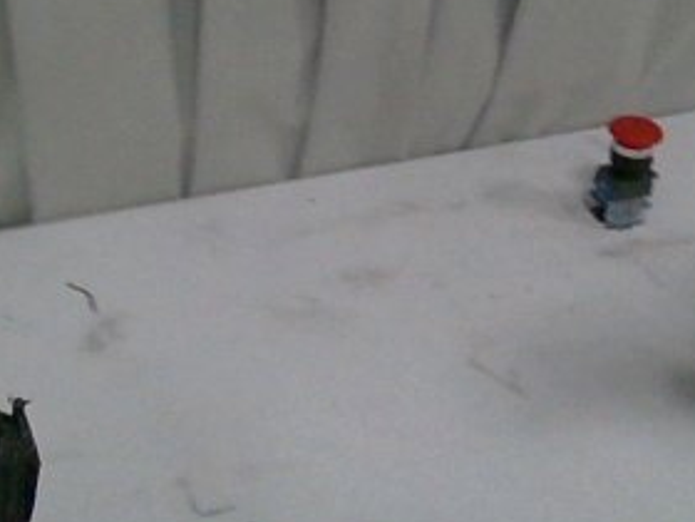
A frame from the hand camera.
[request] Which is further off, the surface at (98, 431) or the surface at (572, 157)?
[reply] the surface at (572, 157)
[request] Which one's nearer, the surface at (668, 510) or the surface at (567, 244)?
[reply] the surface at (668, 510)
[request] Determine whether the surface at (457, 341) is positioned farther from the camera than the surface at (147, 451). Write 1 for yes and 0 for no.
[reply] 1
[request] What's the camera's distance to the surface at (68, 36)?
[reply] 581 mm
